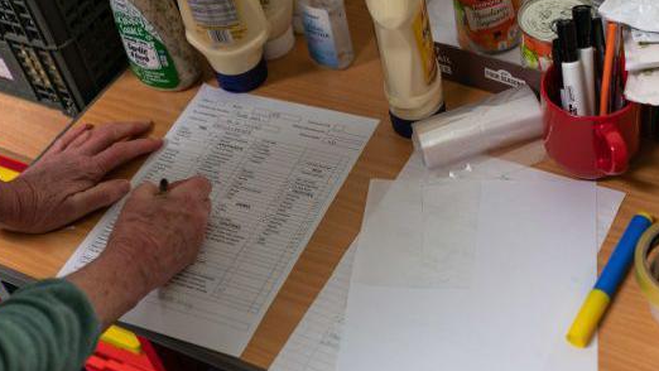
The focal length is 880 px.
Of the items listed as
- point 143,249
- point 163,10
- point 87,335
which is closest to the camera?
point 87,335

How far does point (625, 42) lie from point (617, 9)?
0.04 meters

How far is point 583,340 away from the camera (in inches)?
29.5

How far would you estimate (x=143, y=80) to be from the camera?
44.7 inches

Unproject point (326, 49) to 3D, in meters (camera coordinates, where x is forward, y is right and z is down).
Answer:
(1.09, 0.00, -0.17)

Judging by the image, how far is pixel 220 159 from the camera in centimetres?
102

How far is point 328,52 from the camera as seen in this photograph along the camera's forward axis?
1086 millimetres

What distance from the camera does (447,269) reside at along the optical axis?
0.84 meters

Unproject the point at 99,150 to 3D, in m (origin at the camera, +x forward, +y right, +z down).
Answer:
(1.04, -0.26, -0.04)

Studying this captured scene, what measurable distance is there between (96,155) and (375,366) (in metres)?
0.44

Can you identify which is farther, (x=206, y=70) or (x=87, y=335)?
(x=206, y=70)

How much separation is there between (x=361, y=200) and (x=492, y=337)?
229mm

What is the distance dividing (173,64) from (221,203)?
22cm

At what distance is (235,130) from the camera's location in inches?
41.5

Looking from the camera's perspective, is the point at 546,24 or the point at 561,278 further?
the point at 546,24

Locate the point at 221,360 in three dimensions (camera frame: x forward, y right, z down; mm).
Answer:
(842, -101, 165)

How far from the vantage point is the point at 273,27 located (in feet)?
3.62

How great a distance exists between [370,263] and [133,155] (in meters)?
0.33

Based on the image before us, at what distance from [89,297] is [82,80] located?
429 mm

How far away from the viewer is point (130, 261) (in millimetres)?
853

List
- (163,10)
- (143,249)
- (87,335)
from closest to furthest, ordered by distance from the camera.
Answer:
(87,335) < (143,249) < (163,10)

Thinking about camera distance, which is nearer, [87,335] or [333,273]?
[87,335]

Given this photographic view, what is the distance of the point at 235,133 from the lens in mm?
1052
